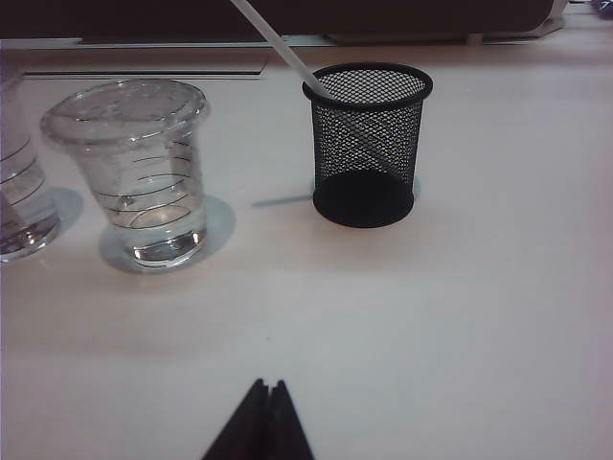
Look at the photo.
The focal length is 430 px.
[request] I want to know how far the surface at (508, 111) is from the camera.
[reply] 19.3 inches
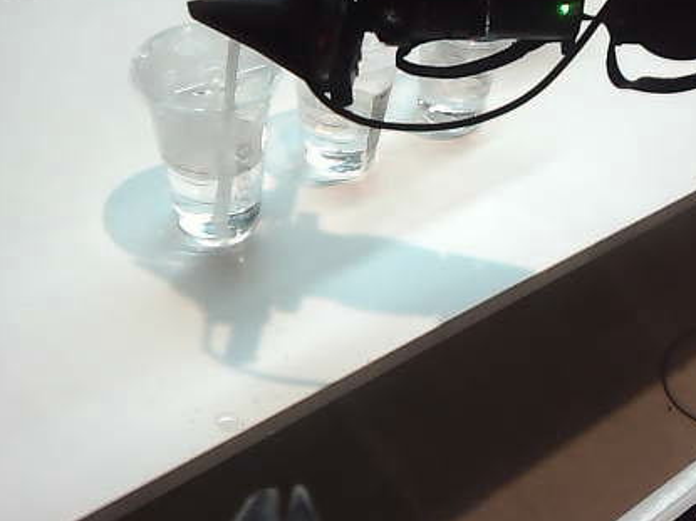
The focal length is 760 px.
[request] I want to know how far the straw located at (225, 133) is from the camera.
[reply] 19.4 inches
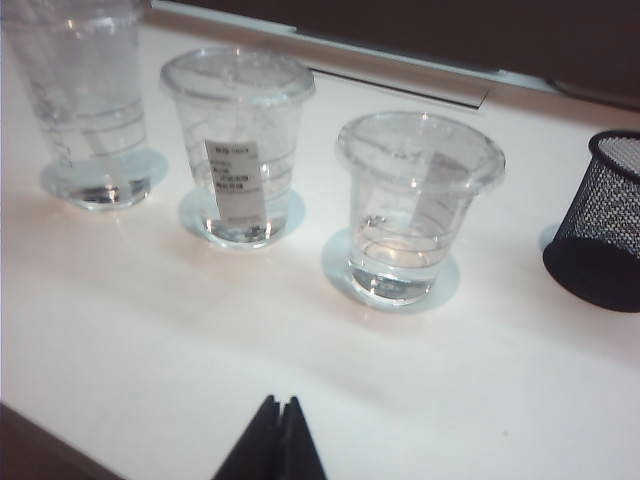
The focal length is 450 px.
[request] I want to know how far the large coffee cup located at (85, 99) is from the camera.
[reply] 11.8 inches
